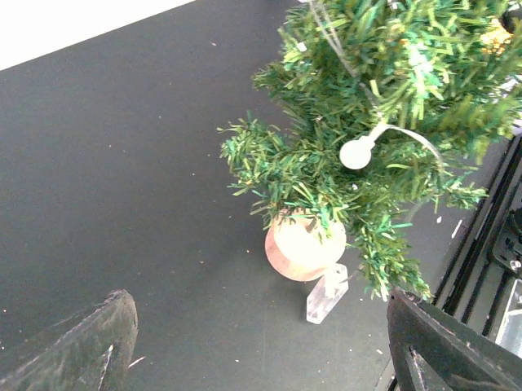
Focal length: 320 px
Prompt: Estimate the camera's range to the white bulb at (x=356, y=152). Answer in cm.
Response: 17.1 centimeters

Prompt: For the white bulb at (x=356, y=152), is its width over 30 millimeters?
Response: no

